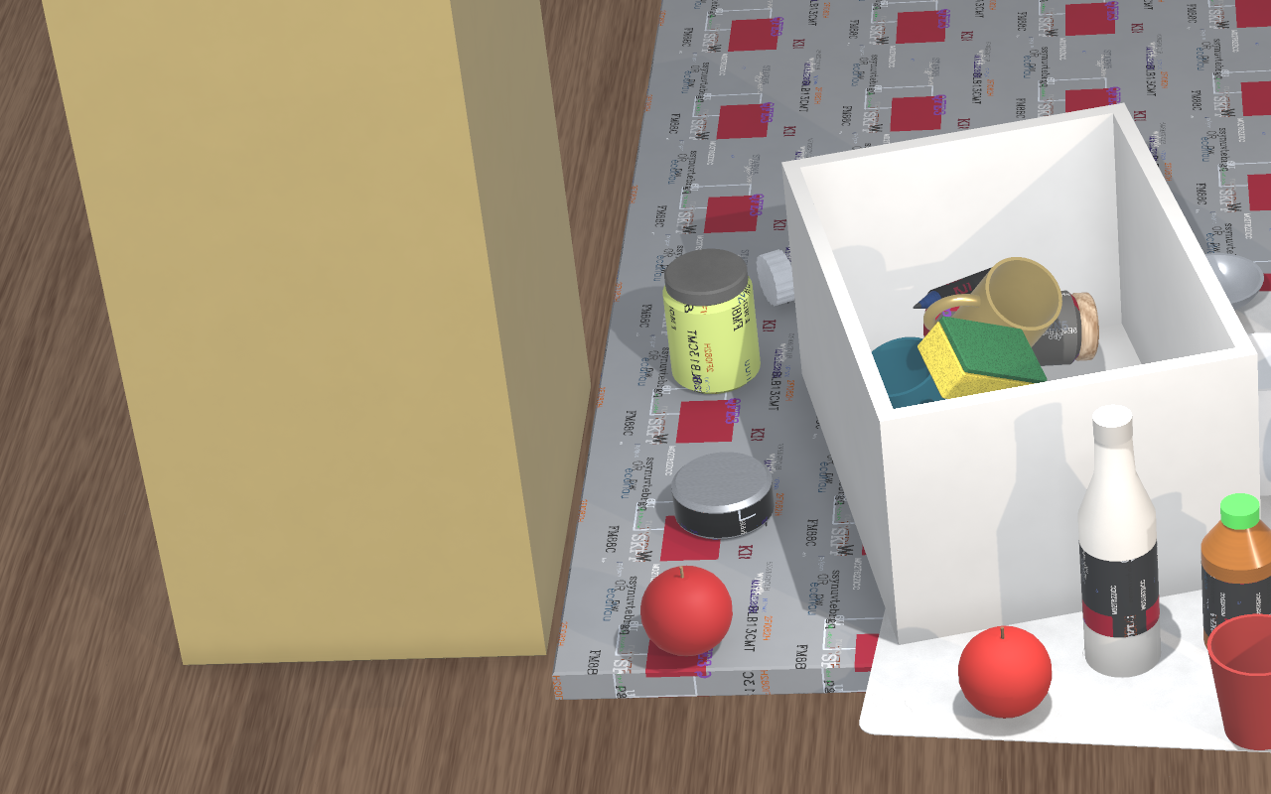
[request] How far is it from the bottle @ (1235,564) over to the jar @ (711,322)?
a) 4 feet
b) 9 feet
c) 2 feet
[reply] c
[request] How far is it from the sponge @ (978,357) over to point (695,522)? Round it.
[reply] 1 foot
[request] How far is it from the can @ (723,495) over to point (1080,63)?
a) 4 feet
b) 3 feet
c) 1 foot
d) 2 feet
[reply] b
